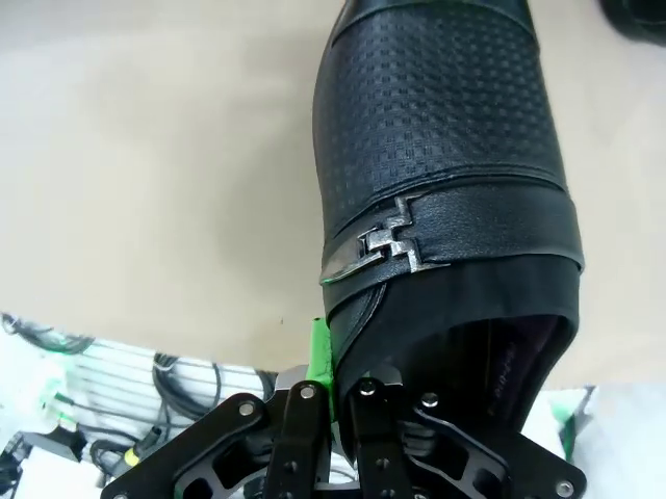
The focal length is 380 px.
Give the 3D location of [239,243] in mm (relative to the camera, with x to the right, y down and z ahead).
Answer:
(-60, -10, 238)

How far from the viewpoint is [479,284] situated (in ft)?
0.292

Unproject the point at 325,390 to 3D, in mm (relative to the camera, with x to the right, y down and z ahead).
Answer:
(-3, 39, 108)

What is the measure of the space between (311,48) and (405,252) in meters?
0.147

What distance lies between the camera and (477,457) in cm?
7.9

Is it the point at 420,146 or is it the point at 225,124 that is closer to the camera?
the point at 420,146

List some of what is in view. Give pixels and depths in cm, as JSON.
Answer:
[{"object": "metal buckle", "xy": [389, 244], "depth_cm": 9.9}]

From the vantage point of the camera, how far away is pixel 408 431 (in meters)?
0.095

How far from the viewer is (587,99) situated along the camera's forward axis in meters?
0.188

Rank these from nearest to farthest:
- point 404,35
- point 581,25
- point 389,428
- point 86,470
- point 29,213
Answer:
point 389,428 → point 404,35 → point 581,25 → point 29,213 → point 86,470

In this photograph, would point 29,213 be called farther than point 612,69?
Yes

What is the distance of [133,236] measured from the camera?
0.236 m

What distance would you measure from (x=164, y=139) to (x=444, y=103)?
0.569 ft

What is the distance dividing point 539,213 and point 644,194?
0.724 ft

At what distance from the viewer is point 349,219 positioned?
4.43 inches

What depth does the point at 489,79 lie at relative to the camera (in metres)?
0.103

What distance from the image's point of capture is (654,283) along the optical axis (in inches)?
9.81

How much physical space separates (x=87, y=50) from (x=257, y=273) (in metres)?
0.192
